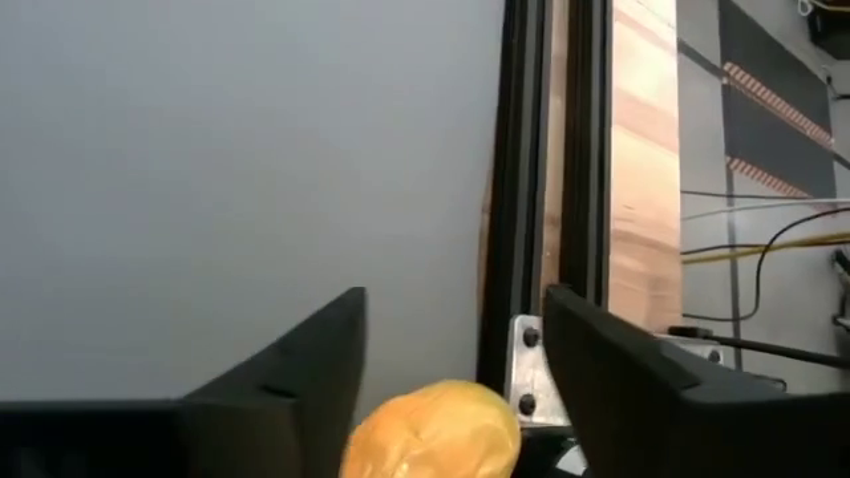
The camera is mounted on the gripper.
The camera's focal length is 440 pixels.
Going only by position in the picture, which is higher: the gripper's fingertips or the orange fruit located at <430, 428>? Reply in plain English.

The gripper's fingertips are higher in the picture.

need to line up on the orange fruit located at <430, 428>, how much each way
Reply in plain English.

Lining the jaws up with the orange fruit located at <430, 428> requires a translation of 0.7 centimetres left and 6.3 centimetres down.

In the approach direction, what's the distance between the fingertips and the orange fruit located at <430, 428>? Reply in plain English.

The orange fruit located at <430, 428> lies ahead of the gripper tips, along the gripper axis, by 2.5 centimetres.

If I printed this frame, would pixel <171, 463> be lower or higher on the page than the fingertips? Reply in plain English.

Pixel <171, 463> is lower in the frame.

